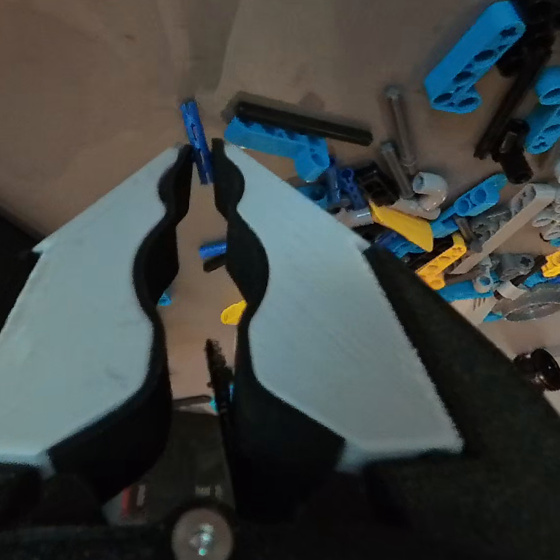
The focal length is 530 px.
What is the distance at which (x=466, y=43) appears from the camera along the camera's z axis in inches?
5.41

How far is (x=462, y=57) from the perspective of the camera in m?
0.14

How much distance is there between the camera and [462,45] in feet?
0.45

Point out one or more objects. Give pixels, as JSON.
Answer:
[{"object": "thin blue plastic pin", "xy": [196, 141]}]

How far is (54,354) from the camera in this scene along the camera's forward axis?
0.07m

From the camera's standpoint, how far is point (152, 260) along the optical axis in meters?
0.10
